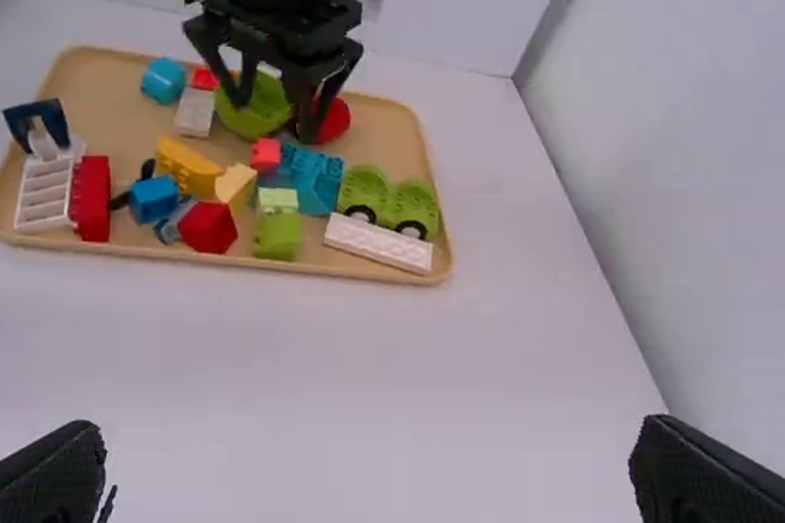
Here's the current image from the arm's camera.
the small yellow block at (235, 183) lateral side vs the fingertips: left
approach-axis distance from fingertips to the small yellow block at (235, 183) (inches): 14.4
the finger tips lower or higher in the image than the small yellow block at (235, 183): lower
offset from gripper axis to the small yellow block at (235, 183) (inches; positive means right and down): (-4.4, 3.2)
